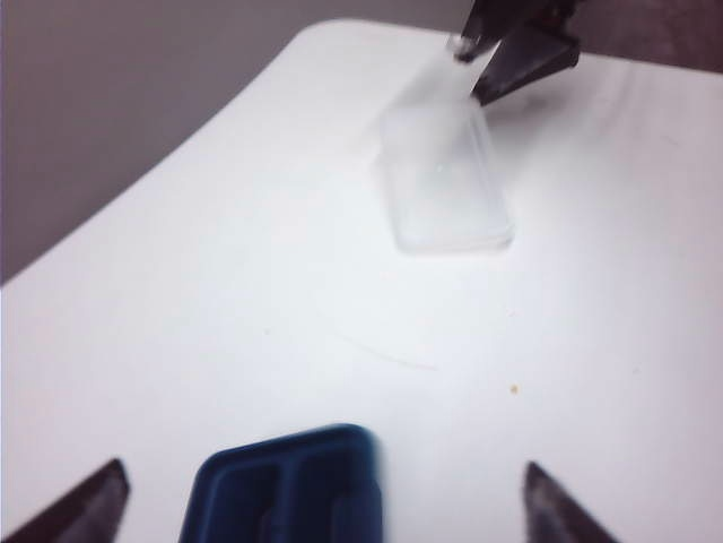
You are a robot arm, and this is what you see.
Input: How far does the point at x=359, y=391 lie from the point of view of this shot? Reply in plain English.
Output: The estimated depth of the point at x=359, y=391 from the camera is 23.2 cm.
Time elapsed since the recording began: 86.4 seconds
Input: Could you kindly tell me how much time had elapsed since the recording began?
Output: 86.4 seconds had elapsed since the recording began.
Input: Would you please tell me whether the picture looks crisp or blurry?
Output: The picture looks rather soft and blurry.
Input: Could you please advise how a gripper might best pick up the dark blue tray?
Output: Grip it gently by the rim
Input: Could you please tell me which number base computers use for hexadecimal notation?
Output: Base 16
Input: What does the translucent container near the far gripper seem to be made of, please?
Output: Clear or frosted plastic
